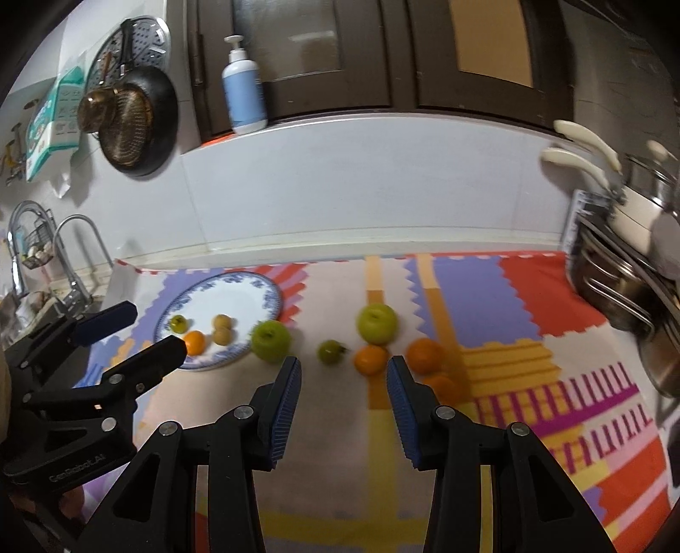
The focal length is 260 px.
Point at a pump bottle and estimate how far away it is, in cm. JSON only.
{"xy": [243, 92], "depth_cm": 29.6}
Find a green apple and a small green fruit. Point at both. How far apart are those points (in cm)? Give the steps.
Green apple: pixel (271, 340), depth ≈ 28.0 cm
Small green fruit: pixel (332, 352), depth ≈ 28.5 cm
Offset across the image ≈ 6.9 cm
Depth offset = 28.5 − 28.0 = 0.5 cm
Straight-line distance = √(offset across the image² + depth offset²) = √(6.9² + 0.5²) = 6.9 cm
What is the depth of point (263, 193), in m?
0.40
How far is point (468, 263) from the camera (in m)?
0.41
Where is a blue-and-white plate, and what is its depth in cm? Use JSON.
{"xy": [238, 294], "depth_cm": 41.4}
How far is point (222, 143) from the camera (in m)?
0.34
